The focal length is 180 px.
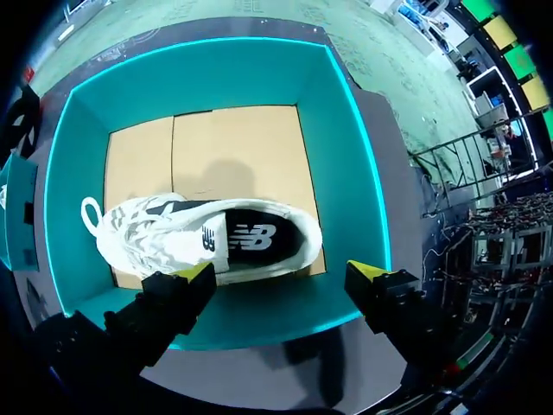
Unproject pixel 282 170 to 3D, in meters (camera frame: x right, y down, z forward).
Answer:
(0.002, -0.042, 0.270)

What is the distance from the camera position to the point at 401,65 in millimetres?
1736

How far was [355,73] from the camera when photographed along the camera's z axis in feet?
4.605

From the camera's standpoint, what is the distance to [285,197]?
0.870 feet

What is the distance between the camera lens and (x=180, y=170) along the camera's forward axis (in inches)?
9.32

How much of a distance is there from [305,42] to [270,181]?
198 mm

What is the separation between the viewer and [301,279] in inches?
9.56

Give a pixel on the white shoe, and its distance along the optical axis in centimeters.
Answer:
(198, 239), 14.3 centimeters

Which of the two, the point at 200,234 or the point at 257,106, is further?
the point at 257,106

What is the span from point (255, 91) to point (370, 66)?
2.142 metres

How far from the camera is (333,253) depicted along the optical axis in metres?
0.238

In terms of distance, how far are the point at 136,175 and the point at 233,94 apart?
19.6 cm

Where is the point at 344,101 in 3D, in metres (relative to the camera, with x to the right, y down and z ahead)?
(0.066, -0.102, 0.164)

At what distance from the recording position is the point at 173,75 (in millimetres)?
165

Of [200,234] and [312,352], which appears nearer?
[200,234]

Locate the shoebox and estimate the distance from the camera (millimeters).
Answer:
[351, 181], 181 millimeters

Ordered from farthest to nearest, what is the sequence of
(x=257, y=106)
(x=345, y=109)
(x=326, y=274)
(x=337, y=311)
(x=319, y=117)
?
(x=257, y=106), (x=326, y=274), (x=319, y=117), (x=345, y=109), (x=337, y=311)

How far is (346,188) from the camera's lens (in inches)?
7.52

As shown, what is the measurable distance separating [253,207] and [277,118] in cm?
18.5
